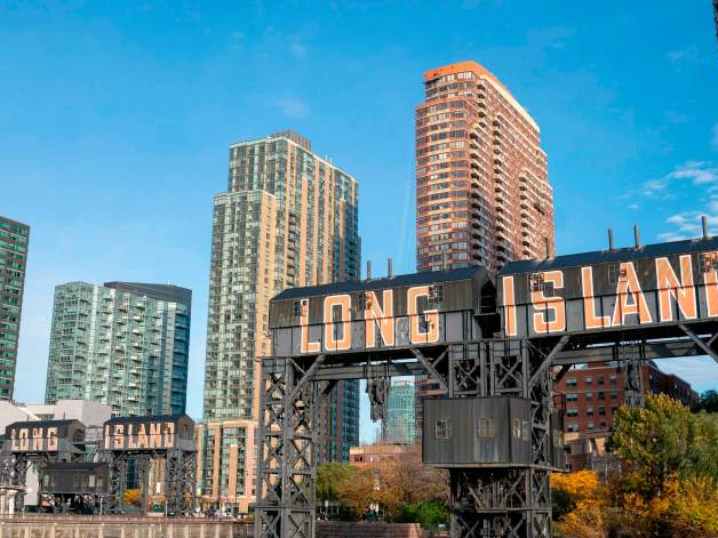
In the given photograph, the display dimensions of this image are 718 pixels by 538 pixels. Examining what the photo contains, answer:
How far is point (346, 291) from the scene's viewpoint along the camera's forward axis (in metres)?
62.3

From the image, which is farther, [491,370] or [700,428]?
[700,428]

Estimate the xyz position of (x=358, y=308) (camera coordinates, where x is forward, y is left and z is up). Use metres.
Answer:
(61.53, 0.05, -2.81)

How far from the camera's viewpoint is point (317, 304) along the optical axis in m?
62.9

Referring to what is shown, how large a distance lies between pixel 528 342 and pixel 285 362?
58.9 feet

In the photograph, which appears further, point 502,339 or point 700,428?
point 700,428

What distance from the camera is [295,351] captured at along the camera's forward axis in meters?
63.3

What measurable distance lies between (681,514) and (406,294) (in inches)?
921

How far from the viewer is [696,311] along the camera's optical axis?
2009 inches

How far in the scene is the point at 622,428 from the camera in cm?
6833

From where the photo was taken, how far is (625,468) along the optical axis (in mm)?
73835

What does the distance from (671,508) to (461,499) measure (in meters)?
16.4

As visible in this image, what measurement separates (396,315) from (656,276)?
663 inches

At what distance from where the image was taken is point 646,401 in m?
72.9

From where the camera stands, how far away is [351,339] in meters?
61.6

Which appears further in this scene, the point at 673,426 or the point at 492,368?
the point at 673,426

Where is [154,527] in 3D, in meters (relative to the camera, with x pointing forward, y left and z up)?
(59.45, 13.62, -17.29)

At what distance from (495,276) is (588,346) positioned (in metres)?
7.50

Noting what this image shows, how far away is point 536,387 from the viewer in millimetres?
56389

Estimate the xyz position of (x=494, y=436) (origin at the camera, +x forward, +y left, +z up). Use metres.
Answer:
(52.03, -7.86, -9.80)

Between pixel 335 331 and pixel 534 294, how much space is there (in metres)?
14.4
